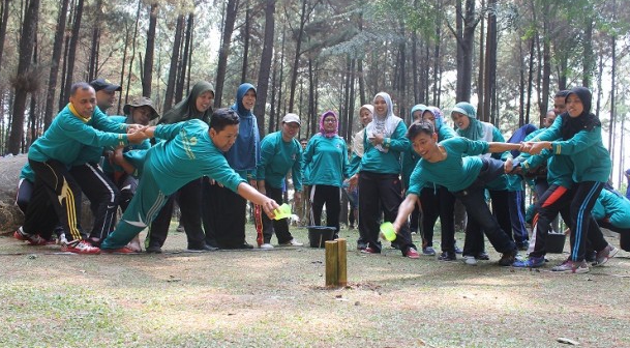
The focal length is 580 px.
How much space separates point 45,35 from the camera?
25.4 meters

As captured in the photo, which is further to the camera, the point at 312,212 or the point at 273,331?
the point at 312,212

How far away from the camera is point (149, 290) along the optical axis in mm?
3846

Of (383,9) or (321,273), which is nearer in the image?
(321,273)

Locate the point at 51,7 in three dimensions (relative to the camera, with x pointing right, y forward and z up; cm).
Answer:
(-1124, 2473, 707)

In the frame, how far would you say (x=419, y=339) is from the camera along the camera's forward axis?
2.78 meters

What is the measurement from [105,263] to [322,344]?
300 centimetres

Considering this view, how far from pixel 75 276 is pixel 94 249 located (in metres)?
1.46

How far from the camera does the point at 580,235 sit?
5.43 m

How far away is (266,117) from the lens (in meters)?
33.4

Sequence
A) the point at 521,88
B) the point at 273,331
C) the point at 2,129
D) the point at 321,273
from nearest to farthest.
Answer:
the point at 273,331, the point at 321,273, the point at 521,88, the point at 2,129

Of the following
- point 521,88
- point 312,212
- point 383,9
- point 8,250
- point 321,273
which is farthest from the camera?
point 521,88

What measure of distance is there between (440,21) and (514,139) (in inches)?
209

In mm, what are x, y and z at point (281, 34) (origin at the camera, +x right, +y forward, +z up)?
(-1557, 27364, 6545)

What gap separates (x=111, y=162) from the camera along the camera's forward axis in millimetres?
6417

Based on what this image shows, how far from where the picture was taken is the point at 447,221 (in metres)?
6.42

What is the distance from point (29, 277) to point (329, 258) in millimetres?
2133

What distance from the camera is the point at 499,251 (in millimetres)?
5721

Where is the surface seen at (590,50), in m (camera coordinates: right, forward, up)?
(7.20, 15.27, 3.24)

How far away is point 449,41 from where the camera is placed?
28.2 meters

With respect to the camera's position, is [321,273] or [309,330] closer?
[309,330]

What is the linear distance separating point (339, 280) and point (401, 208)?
1.16 metres

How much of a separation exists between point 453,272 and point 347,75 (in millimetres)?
21960
